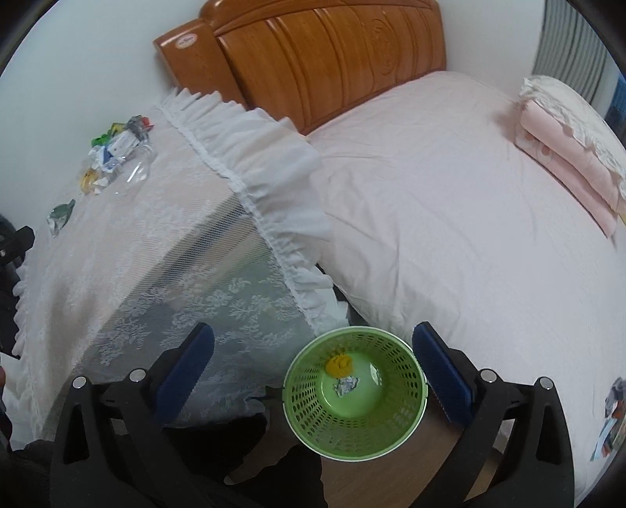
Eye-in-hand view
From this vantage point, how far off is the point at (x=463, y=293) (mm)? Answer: ~445 millimeters.
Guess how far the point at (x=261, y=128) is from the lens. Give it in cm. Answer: ~24.8 centimeters.
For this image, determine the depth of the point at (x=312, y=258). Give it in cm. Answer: ~35.2 centimeters.
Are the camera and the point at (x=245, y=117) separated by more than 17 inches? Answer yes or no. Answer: No.
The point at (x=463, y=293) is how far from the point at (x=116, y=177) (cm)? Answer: ~73.8 centimeters.
